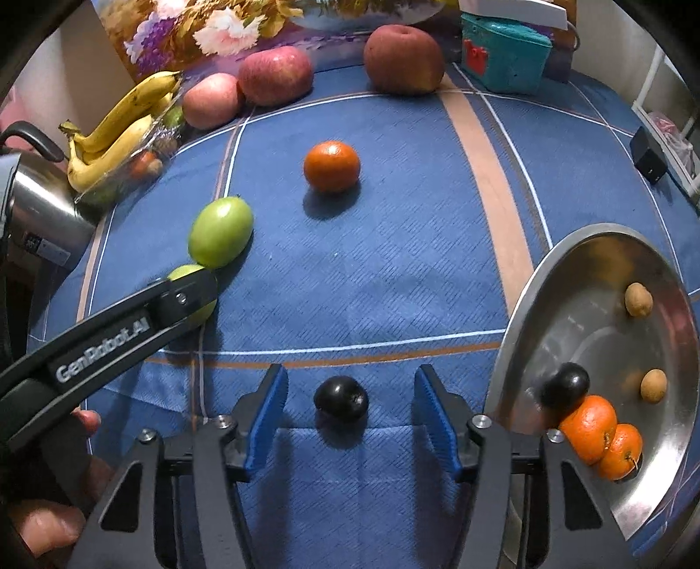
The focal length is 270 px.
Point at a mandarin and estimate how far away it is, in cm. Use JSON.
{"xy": [331, 164], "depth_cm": 14.5}
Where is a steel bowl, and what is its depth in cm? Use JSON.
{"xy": [569, 314], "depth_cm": 12.3}
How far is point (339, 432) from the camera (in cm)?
13.1
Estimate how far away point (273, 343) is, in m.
0.150
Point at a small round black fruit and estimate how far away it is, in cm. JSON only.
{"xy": [341, 398], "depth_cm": 11.7}
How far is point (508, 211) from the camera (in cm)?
14.6
